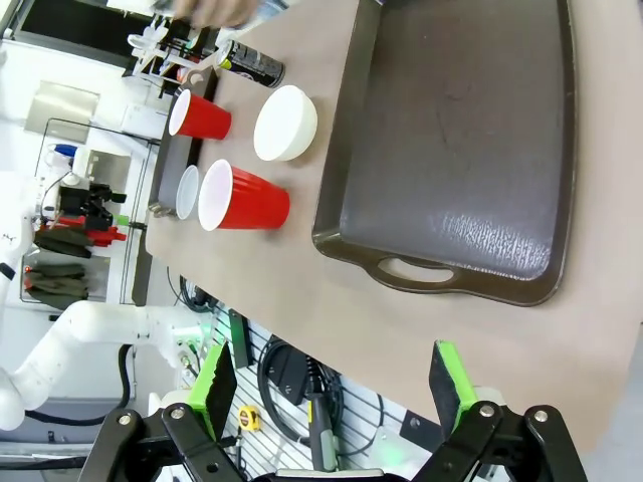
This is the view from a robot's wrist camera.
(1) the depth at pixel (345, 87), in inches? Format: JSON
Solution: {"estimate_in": 17.2}
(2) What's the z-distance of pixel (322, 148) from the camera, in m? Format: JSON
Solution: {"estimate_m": 0.499}
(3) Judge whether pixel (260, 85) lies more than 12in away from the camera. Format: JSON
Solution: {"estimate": true}
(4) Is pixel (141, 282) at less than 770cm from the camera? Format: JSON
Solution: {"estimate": true}
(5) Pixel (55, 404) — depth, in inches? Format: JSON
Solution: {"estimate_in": 134.9}
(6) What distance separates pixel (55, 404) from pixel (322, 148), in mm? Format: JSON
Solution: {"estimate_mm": 4934}
